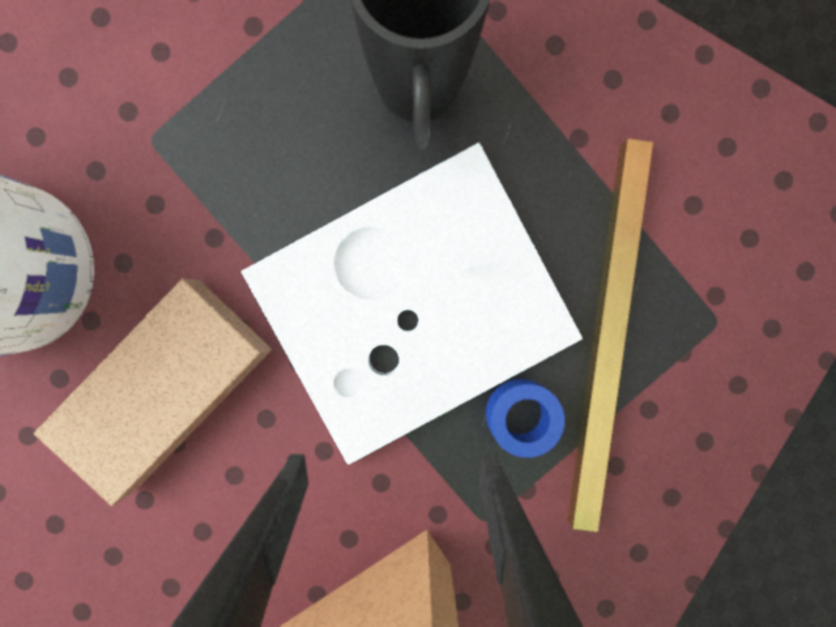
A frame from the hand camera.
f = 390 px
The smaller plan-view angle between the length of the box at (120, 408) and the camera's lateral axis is 46°.
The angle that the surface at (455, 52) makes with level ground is 89°.
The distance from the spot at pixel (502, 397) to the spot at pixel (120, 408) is 26.8 centimetres.
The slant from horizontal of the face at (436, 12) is 84°.
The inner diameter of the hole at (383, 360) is 2.4 centimetres.
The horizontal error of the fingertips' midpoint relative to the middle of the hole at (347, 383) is 4.1 centimetres.
